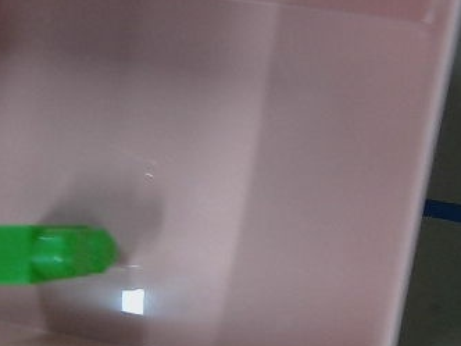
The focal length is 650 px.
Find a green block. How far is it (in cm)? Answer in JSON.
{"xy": [4, 254], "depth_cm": 33.1}
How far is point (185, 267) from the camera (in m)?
0.386
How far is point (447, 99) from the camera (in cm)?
37.0
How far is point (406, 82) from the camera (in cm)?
37.1
